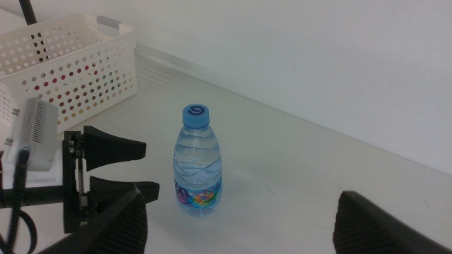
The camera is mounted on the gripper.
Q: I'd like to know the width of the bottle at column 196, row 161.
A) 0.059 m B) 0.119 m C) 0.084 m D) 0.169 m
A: A
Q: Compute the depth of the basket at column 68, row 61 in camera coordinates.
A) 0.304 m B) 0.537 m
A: B
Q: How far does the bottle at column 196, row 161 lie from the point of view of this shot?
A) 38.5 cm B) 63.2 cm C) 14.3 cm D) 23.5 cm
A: A
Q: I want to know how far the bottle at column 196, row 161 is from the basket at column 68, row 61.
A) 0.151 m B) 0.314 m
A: B
